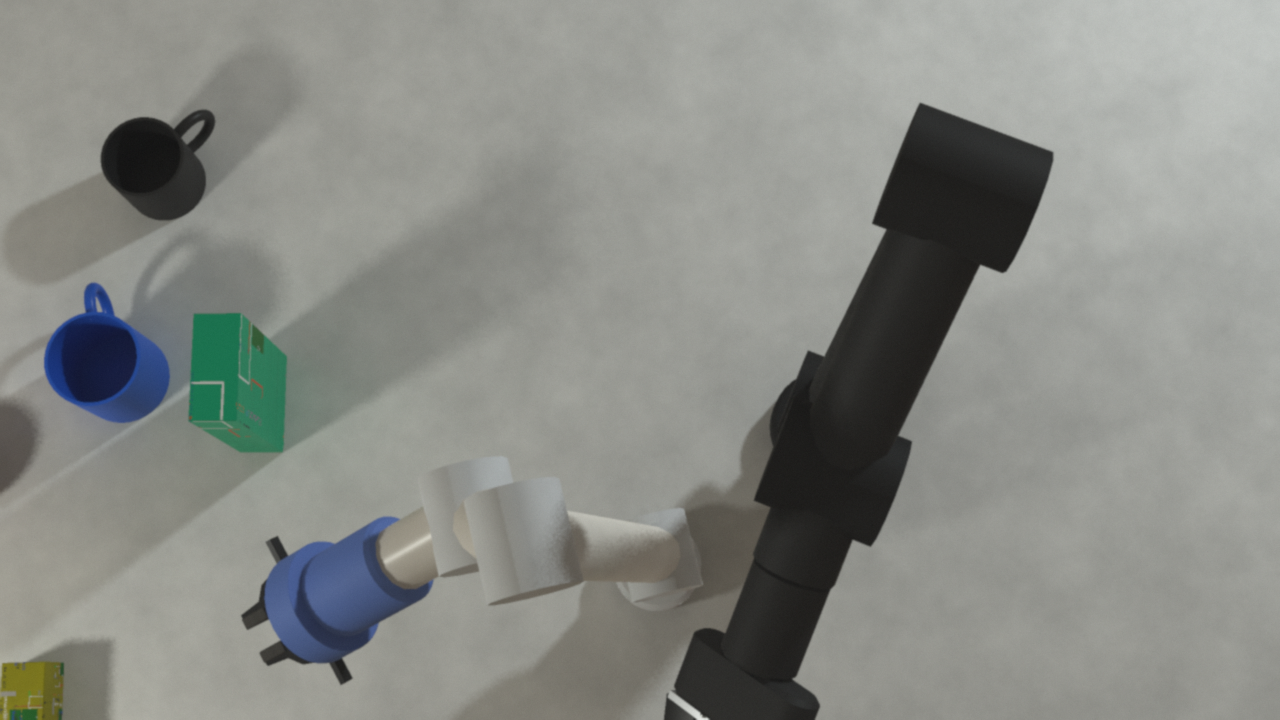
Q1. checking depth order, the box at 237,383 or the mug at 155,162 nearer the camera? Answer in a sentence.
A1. Of the box at 237,383 and the mug at 155,162, the camera is closer to the box.

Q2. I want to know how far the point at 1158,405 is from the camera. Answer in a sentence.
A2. The image puts the point at 1158,405 at a depth of 1.49 metres.

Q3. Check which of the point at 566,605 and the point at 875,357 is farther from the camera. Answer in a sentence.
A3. Between the point at 566,605 and the point at 875,357, the more distant from the lens is the point at 566,605.

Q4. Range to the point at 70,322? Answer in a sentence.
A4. The camera sees the point at 70,322 at a depth of 1.42 metres.

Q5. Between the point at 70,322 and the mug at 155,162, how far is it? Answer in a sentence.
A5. The direct distance between the mug at 155,162 and the point at 70,322 works out to 0.20 metres.

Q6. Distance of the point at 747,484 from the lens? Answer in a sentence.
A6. Looking through the camera, the point at 747,484 is about 1.47 metres away.

